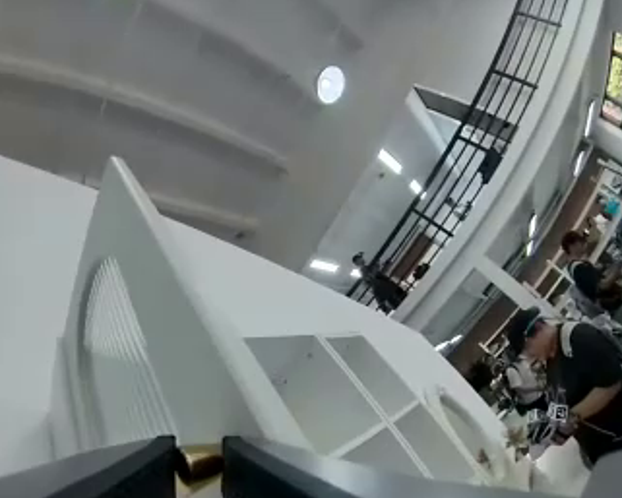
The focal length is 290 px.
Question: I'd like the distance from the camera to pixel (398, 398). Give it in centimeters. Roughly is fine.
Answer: 94 centimeters

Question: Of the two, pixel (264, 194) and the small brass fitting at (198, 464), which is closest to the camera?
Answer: The small brass fitting at (198, 464)

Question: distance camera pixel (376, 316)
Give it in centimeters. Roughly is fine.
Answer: 236 centimeters

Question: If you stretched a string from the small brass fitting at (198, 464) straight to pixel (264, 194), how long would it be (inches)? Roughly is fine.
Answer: 224 inches

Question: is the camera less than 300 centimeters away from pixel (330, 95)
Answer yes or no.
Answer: No

